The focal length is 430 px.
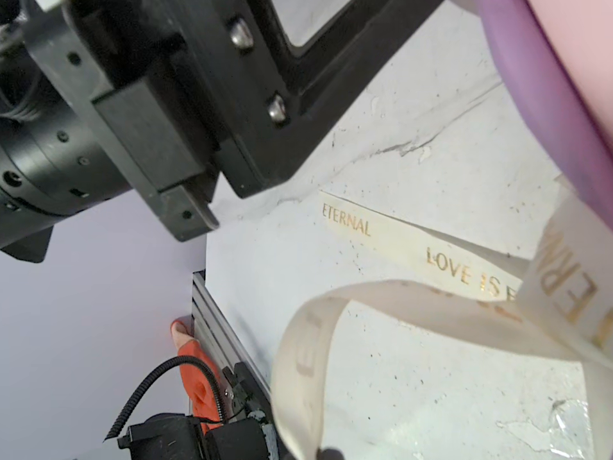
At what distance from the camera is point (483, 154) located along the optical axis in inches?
8.26

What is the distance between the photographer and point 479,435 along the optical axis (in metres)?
0.23

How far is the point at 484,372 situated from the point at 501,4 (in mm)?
166

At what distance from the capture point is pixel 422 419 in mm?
262

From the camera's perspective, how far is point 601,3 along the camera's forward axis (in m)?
0.09

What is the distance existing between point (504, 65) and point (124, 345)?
69.3 cm

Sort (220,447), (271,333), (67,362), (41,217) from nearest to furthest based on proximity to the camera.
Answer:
(41,217) → (220,447) → (271,333) → (67,362)

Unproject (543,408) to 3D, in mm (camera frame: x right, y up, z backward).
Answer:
(106, -75, -194)

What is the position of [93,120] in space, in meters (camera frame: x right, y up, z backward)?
(-0.052, 0.025, -0.106)

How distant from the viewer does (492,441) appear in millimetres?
219

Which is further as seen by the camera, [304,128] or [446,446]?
[446,446]

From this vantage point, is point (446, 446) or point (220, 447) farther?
point (220, 447)

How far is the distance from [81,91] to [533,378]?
205 mm

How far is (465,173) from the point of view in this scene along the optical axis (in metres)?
0.22

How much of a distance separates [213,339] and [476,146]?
503mm

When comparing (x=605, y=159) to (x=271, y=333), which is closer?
(x=605, y=159)

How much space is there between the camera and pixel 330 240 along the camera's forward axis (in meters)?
0.34

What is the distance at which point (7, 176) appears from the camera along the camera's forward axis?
14.3 cm

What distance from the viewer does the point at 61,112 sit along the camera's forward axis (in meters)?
0.13

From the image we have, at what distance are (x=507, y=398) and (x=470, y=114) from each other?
5.17 inches

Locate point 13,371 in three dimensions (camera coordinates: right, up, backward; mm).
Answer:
(-412, -186, -612)

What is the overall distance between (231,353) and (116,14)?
50.2cm

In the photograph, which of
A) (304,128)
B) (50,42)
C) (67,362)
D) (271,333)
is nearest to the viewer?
(50,42)
